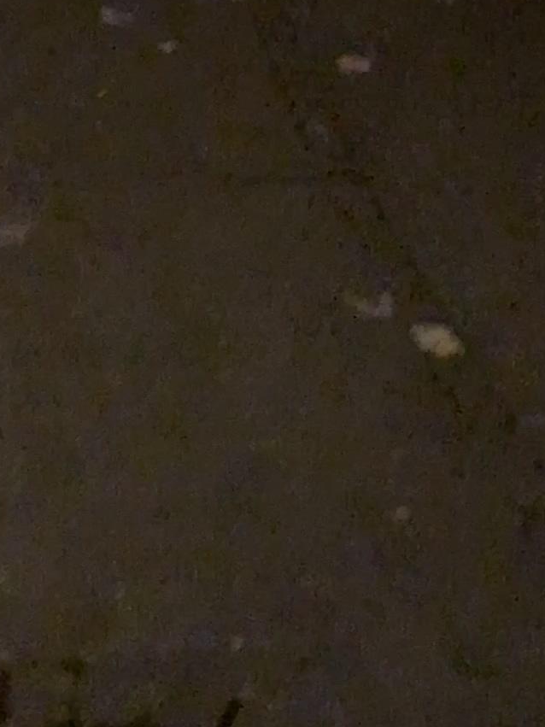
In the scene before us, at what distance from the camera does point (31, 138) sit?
10.6 ft

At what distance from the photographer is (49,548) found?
206cm

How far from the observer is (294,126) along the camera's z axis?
3590mm

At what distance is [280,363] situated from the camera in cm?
261

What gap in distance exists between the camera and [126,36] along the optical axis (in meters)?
3.89

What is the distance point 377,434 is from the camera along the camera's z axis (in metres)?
2.48

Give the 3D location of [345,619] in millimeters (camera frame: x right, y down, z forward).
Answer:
(105, 372, 2060)

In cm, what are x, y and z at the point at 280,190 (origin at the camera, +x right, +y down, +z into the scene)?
(2, -42, 326)

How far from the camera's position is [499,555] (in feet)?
7.43

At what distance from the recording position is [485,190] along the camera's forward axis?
3.43m

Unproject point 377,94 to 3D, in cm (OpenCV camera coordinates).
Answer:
(30, -77, 386)

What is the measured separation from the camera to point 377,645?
203 centimetres
